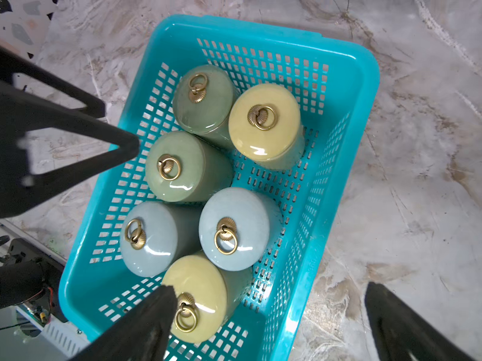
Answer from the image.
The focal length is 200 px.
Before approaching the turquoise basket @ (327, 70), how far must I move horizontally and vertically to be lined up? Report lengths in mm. 55 to the right; 88 up
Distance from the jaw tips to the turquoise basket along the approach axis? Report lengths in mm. 172
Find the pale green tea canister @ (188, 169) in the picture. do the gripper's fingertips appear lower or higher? lower
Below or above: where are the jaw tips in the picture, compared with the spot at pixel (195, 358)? above
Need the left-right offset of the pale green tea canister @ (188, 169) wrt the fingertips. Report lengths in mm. 94 to the left
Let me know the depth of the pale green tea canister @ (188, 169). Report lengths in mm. 226
